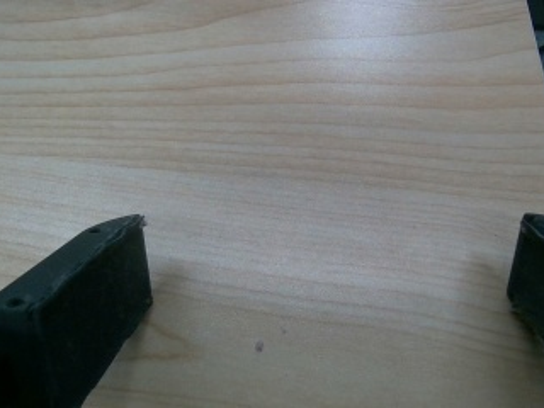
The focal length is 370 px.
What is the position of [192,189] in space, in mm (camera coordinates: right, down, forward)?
(-26, -5, 126)

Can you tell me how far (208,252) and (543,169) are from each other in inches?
4.44

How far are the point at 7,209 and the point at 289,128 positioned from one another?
0.325ft

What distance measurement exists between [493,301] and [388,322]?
0.031 meters

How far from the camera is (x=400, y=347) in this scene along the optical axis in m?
0.098

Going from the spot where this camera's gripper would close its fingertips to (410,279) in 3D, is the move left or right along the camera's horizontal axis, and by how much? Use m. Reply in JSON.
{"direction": "right", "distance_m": 0.024}

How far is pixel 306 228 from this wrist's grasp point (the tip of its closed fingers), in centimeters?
0.7

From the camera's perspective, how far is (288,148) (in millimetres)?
129

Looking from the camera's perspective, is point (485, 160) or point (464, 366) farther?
point (485, 160)

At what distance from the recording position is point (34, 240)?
123 mm

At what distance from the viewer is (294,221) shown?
0.117 metres

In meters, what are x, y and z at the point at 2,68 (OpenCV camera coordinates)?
(-0.111, -0.056, 0.160)

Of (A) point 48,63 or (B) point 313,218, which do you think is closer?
(B) point 313,218

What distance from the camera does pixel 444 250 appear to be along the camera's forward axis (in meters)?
0.108

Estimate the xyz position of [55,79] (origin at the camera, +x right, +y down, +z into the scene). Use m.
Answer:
(-0.087, -0.051, 0.155)

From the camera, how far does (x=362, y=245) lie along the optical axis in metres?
0.111

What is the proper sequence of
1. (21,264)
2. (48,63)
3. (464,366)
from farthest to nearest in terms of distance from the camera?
1. (48,63)
2. (21,264)
3. (464,366)

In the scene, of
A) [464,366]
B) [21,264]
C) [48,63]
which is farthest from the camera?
[48,63]

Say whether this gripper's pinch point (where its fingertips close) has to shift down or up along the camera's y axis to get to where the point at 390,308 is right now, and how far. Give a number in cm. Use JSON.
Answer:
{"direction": "down", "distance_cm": 2.3}

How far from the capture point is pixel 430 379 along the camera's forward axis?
9.3 cm

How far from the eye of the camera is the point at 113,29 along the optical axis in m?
0.165

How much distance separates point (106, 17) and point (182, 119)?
0.072 m

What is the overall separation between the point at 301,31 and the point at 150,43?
6.4cm

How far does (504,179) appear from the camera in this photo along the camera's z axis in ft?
0.381

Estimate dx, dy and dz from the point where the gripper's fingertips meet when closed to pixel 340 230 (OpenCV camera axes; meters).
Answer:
(0.005, 0.002, 0.003)

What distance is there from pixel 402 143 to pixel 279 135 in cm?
4.3

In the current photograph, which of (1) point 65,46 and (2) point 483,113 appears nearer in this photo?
(2) point 483,113
